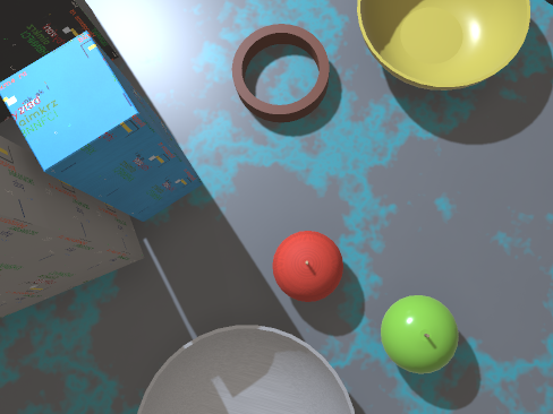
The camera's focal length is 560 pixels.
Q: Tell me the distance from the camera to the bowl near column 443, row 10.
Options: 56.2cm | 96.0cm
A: 56.2cm
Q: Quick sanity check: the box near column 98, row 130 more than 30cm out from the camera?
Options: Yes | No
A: Yes
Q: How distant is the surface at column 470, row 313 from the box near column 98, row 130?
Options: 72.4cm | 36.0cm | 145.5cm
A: 36.0cm
